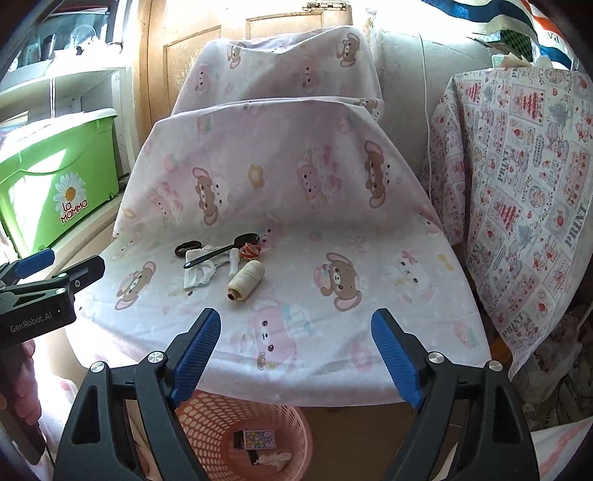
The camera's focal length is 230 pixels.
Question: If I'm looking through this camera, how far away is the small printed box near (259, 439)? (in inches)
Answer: About 15.1 in from the camera.

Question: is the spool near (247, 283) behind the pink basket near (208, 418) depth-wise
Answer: no

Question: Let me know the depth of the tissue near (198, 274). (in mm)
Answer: The tissue near (198, 274) sits about 260 mm away.

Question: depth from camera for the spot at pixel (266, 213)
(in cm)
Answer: It's 34.8 cm away.

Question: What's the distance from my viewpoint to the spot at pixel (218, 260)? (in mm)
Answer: Its depth is about 291 mm.

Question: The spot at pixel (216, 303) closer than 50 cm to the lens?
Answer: yes

